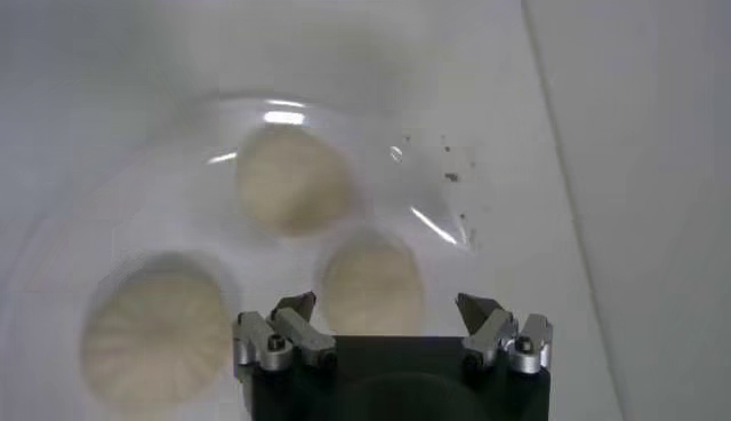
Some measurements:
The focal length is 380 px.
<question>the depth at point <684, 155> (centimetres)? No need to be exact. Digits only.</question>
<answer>30</answer>
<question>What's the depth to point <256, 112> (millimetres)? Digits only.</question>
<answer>276</answer>
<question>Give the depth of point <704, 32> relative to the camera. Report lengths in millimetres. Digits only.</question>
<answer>293</answer>
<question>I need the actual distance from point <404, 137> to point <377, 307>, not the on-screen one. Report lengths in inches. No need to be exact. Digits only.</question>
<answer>6</answer>
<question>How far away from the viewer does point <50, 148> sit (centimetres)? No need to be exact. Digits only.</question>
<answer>25</answer>
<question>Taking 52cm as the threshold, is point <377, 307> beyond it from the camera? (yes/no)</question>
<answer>No</answer>
